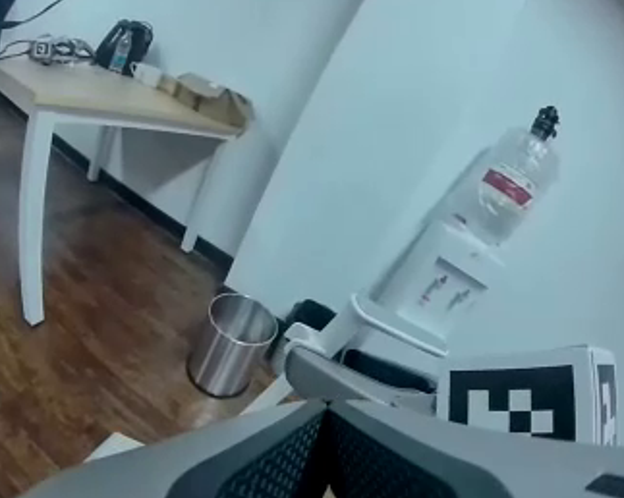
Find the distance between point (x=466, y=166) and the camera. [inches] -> about 46.1 in
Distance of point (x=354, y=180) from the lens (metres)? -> about 1.097 m
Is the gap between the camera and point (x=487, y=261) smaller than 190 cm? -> yes
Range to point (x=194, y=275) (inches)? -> about 58.1 in
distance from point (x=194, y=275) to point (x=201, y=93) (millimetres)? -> about 883 mm
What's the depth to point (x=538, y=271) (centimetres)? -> about 118.9 cm
